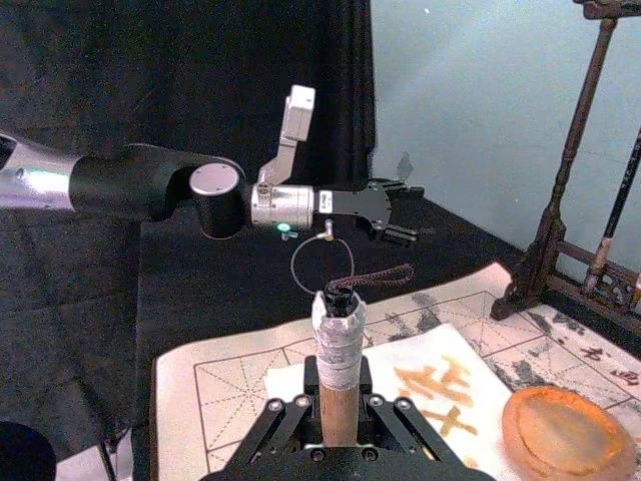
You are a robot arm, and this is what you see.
By my estimate, pixel column 35, row 418 is 96.5 cm from the camera.
From the lens, pixel column 291, row 140 is about 41.3 cm away.
Pixel column 580, row 171 is at a depth of 54.6 cm.
Going straight from pixel column 291, row 435 to pixel column 160, row 218 covers 44.2 cm.
